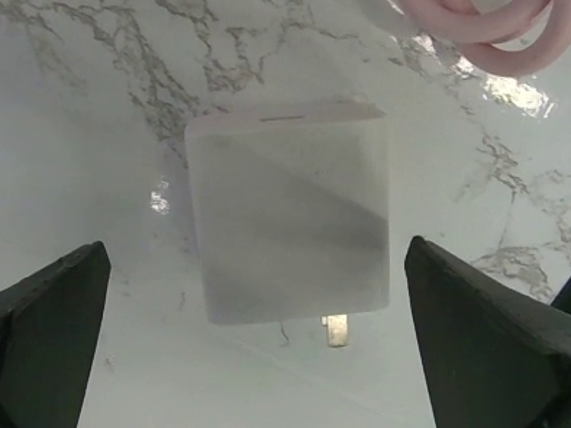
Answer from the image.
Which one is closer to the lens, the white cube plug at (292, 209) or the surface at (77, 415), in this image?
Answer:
the surface at (77, 415)
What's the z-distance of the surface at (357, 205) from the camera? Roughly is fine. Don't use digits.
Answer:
fifteen centimetres
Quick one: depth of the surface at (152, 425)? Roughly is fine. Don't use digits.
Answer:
twenty-one centimetres
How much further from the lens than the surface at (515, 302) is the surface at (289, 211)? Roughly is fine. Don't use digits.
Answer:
five centimetres
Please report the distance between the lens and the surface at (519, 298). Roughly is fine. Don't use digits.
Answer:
ten centimetres
